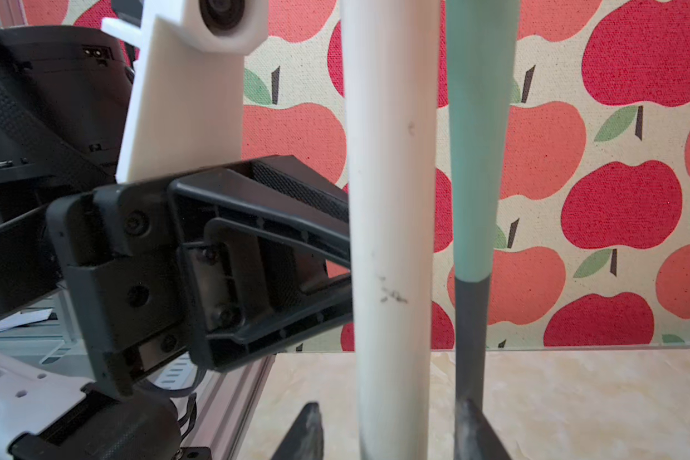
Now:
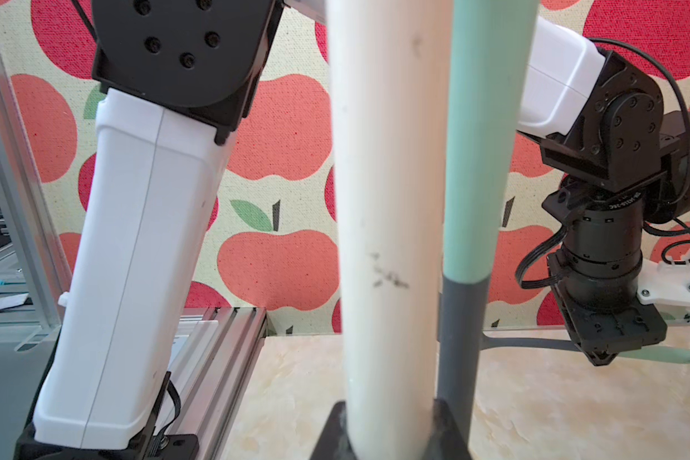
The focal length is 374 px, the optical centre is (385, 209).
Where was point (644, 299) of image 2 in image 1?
moved
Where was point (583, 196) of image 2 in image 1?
moved
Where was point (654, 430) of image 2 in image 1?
[659, 452]
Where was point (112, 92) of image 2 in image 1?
moved
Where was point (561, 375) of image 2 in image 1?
[566, 395]
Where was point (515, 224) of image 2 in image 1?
[520, 245]
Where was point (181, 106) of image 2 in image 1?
moved
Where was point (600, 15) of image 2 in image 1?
[598, 46]
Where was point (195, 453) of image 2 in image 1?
out of view
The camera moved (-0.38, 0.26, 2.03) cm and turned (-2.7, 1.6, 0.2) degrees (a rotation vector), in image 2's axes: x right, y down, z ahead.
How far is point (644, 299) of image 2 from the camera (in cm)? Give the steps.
Match in image 1: it moved, so can't triangulate
Estimated depth ≈ 29.0 cm
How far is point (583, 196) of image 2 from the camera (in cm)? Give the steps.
Match in image 1: it moved, so can't triangulate
Estimated depth ≈ 26.5 cm
